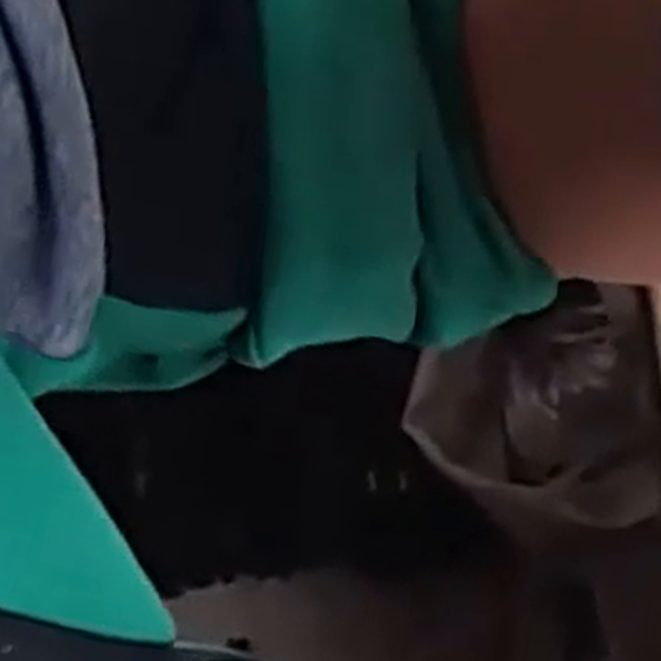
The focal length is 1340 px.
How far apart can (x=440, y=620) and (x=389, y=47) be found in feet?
3.31

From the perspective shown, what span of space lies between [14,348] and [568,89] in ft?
0.38

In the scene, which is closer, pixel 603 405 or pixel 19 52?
pixel 19 52

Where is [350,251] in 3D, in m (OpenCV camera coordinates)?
(0.004, -0.017, 0.283)

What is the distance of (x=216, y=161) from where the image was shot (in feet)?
0.93

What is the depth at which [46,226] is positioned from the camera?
24.9 cm

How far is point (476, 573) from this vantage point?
1.17 meters

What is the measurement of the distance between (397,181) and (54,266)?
2.85 inches

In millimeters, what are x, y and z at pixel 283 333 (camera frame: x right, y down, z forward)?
(-10, 0, 300)

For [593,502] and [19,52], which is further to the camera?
[593,502]

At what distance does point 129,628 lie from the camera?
31.8 cm

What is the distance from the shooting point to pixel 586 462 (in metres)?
0.91

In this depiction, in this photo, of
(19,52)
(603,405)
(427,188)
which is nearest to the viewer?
(19,52)

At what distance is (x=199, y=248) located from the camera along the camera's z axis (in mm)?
290

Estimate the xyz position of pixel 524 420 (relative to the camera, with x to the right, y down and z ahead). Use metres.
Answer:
(0.133, 0.061, 0.920)

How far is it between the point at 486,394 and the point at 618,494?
0.12 meters

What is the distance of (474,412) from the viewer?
0.96 metres

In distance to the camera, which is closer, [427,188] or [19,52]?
[19,52]

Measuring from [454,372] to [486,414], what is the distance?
0.159 ft

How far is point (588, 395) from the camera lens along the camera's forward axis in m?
0.86

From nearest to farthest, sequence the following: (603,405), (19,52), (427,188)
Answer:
(19,52)
(427,188)
(603,405)

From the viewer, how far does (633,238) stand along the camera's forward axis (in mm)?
274

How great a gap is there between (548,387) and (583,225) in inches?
23.30
